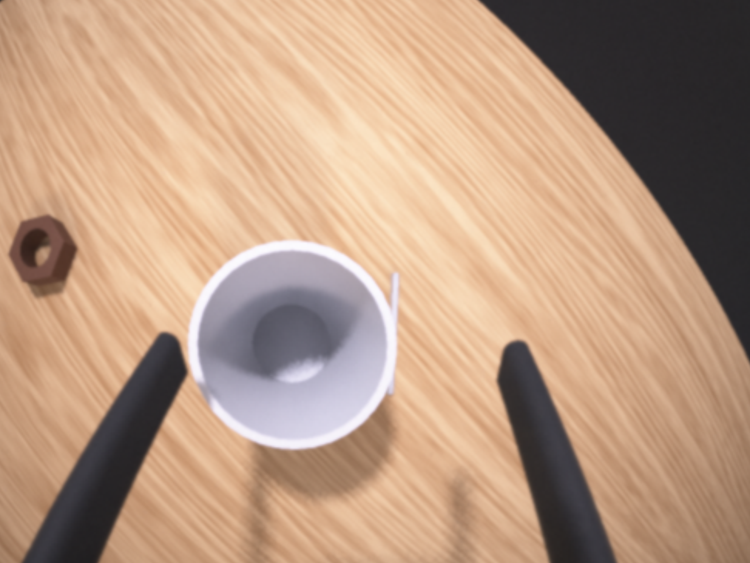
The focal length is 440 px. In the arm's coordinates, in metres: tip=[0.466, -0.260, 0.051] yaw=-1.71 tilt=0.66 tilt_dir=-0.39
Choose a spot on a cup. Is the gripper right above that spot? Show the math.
Cup: pixel (292, 346)
Where the gripper would land if lowered straight down: (311, 350)
Gap right in the picture: about -0.011 m
Gap up in the picture: about 0.002 m
Picture right, in the arm's axes = (cos(yaw), sin(yaw)) = (cos(-1.71), sin(-1.71)) = (-0.139, -0.990)
Picture up, in the arm's axes = (-sin(yaw), cos(yaw)) = (0.990, -0.139)
Move = gap right * picture right + gap up * picture up = -0.011 * (-0.139, -0.990) + 0.002 * (0.990, -0.139) = (0.004, 0.011) m
Goal = tip + move = (0.466, -0.260) + (0.004, 0.011) = (0.470, -0.249) m
Length of the move = sqrt(0.004^2 + 0.011^2) = 0.012 m
Lined up (within 0.02 m)? 0.012 < 0.02, so yes
